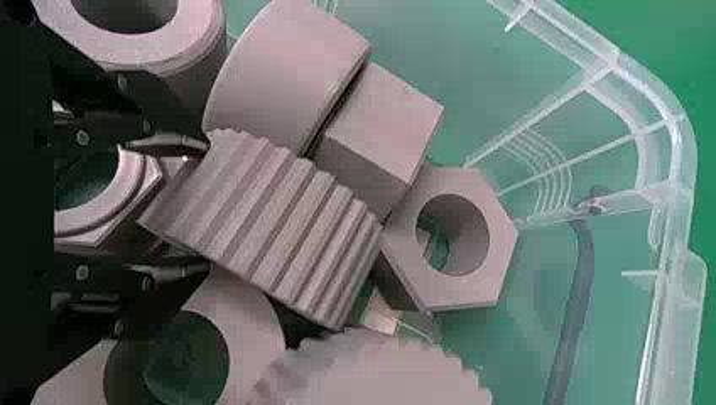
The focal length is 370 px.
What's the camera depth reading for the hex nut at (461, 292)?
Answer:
208 millimeters
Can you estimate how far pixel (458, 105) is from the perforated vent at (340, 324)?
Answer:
no perforated vent visible
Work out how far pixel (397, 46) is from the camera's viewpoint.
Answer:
209 millimeters
